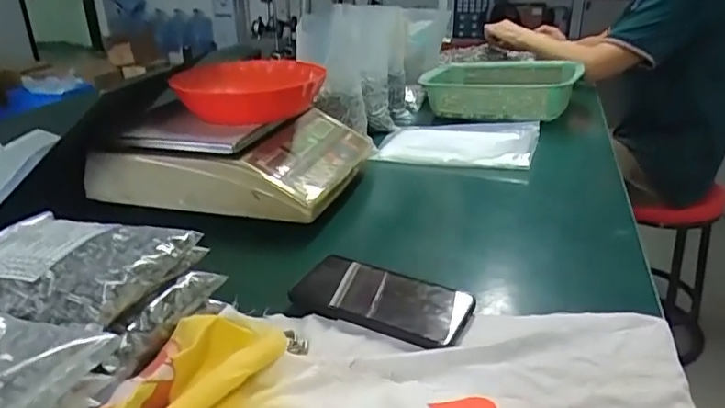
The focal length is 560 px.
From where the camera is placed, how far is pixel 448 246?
0.656m

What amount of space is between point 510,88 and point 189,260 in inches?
28.40

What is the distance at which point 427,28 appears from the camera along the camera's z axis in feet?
4.203

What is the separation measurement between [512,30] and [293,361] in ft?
3.519

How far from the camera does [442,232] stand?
2.251ft

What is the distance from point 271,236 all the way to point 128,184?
0.655 ft

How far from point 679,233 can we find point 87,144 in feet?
4.543

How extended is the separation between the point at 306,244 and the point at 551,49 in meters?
0.762

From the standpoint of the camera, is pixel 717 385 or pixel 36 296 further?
pixel 717 385

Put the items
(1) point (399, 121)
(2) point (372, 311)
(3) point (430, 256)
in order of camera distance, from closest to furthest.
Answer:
(2) point (372, 311)
(3) point (430, 256)
(1) point (399, 121)

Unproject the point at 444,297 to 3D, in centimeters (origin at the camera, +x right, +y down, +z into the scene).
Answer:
(7.5, 8.5, 50.8)

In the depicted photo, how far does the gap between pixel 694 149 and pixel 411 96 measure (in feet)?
2.215

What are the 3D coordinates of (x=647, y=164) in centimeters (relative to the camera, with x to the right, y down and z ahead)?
(64.3, -8.8, 125.5)

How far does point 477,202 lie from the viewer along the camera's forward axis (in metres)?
0.755

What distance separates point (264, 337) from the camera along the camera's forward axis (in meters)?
0.444

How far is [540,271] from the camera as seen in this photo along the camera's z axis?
57.8 cm

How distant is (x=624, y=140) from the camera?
1.294m

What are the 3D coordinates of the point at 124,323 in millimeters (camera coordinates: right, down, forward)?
(-179, 89, 418)

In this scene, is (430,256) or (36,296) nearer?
(36,296)

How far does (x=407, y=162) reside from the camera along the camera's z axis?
2.884 ft

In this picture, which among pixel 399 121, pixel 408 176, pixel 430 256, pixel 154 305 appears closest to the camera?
pixel 154 305

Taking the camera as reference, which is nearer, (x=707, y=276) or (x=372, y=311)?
(x=372, y=311)

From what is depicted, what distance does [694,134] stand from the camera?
4.132 ft
